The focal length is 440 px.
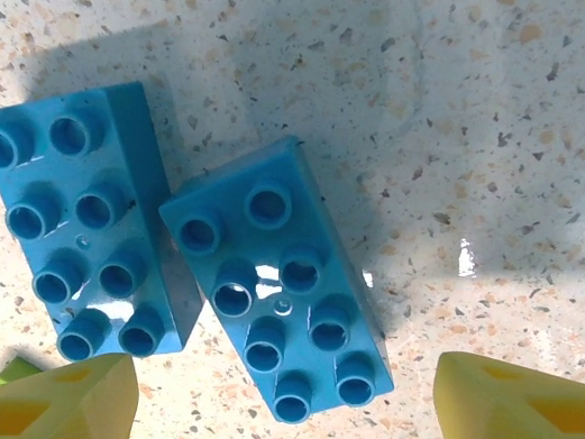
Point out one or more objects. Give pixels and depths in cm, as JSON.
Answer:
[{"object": "light-blue brick", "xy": [274, 280], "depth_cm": 9.8}]

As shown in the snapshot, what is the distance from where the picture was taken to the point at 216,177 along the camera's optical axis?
0.308 feet

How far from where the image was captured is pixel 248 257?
0.096 metres

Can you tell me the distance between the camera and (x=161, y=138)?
10.7 centimetres

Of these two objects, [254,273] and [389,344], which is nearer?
[254,273]

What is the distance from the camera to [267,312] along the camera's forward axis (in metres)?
0.101

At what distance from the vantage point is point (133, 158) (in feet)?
0.311

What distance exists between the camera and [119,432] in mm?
84

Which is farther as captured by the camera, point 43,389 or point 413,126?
point 413,126

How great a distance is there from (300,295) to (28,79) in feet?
0.275

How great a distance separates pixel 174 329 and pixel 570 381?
81mm

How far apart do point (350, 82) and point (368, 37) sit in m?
0.010

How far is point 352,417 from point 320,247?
0.069 metres

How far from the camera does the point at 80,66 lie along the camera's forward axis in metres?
0.102

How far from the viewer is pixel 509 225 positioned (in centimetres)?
11.0

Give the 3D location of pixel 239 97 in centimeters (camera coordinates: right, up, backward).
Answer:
(-1.2, 2.9, -10.3)

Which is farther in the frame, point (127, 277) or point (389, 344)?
point (389, 344)

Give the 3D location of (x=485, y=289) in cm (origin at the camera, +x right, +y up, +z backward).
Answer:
(5.0, -1.8, -11.7)
